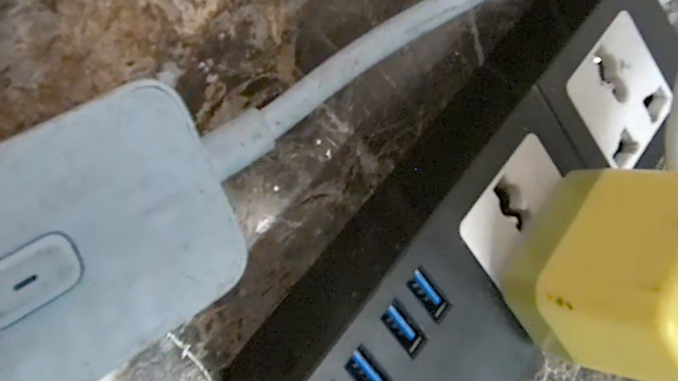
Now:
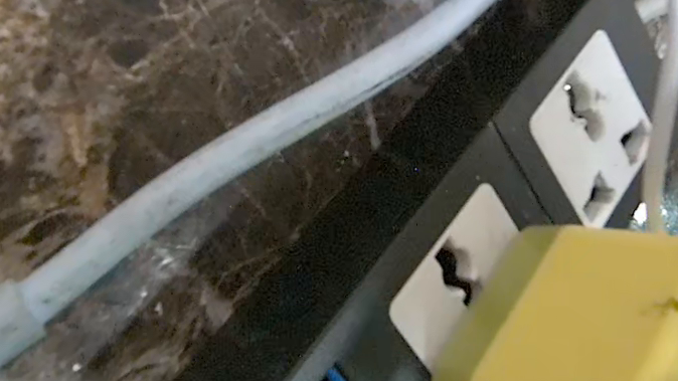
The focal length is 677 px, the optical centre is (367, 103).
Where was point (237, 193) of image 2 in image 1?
[386, 81]
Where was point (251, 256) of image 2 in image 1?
[391, 124]
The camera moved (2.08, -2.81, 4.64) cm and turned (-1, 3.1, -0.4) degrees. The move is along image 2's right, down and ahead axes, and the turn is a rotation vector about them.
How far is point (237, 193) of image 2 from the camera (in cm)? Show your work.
Match in image 1: (386, 81)
Lens distortion: small
Corrected for the turn = (386, 81) rotated by (1, -3.1, 0.4) degrees = (350, 69)
Shift in y = 69 - 193 = -124 px
Pixels from centre = 69 - 103 = -34 px
Depth = (focal length · move down - pixels from centre · move ahead) / shift = (677 · (-2.81) - (-34) · 4.64) / (-124) = (-1902.37 - (-157.76)) / (-124) = -1744.61 / (-124) = 14.1 cm
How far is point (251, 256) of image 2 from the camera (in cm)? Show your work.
Match in image 1: (391, 124)
Lens distortion: small, but non-square pixels can throw off triangulation
Estimated depth ≈ 14.3 cm
